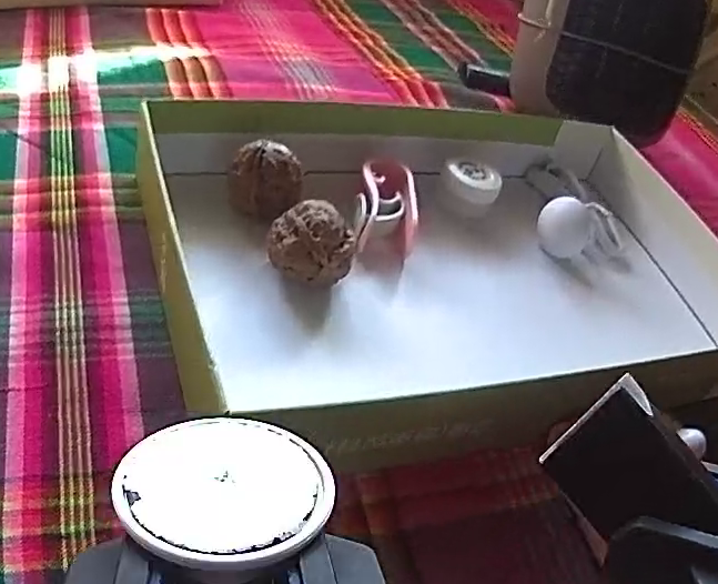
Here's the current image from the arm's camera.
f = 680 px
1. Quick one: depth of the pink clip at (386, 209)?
268 millimetres, roughly.
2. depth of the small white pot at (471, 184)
The depth is 283 millimetres.
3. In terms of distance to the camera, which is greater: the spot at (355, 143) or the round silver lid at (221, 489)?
It would be the spot at (355, 143).
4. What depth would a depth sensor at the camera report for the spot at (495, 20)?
Somewhere near 555 millimetres.
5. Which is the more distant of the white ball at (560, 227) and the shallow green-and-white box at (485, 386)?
The white ball lies farther out.
